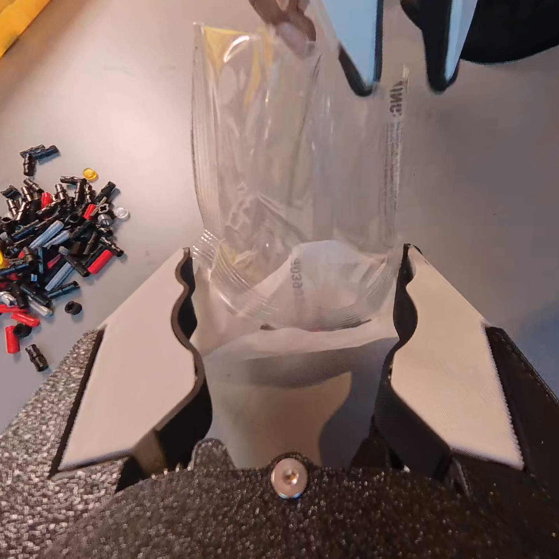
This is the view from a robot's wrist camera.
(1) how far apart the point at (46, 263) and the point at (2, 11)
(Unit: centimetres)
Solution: 23.6
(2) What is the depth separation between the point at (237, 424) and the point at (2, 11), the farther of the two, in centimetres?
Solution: 11.7
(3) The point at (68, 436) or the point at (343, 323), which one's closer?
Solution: point at (68, 436)
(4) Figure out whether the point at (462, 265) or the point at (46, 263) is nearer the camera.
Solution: point at (462, 265)
